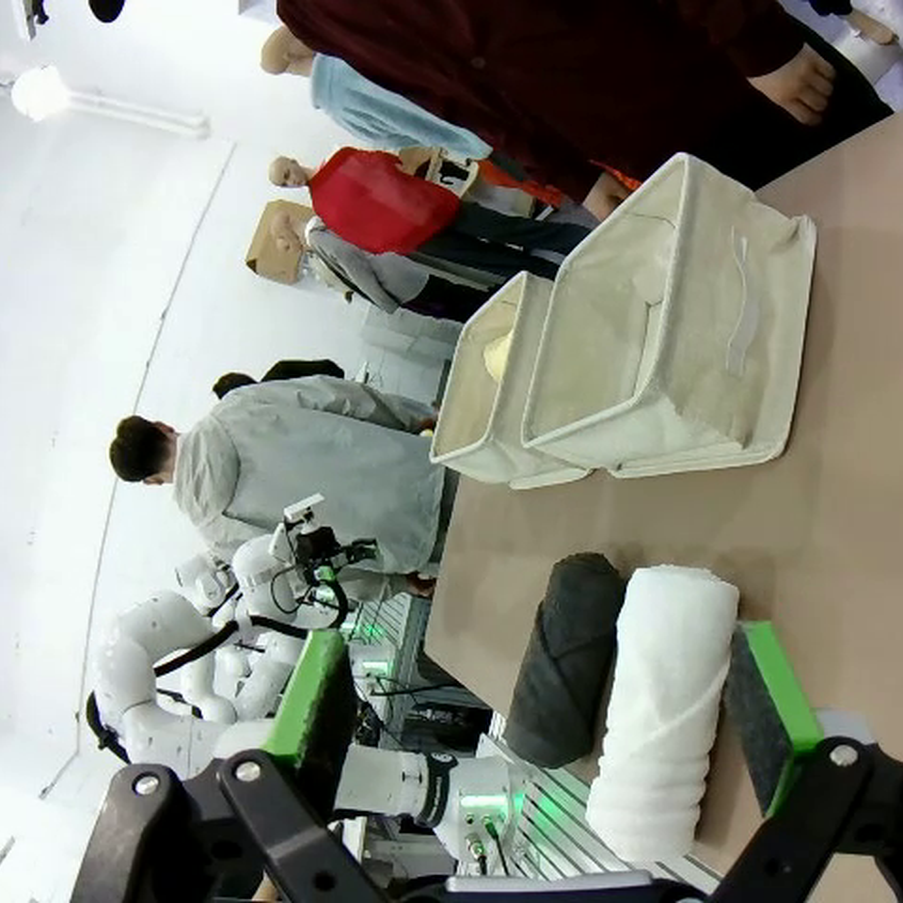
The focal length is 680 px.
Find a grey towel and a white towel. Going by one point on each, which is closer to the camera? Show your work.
Grey towel: pixel (565, 648), depth ≈ 61.9 cm
White towel: pixel (676, 687), depth ≈ 45.3 cm
Comparison: 45.3 < 61.9
Closer: white towel
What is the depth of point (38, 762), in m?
3.517
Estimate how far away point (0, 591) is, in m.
3.793
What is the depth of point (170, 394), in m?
4.376
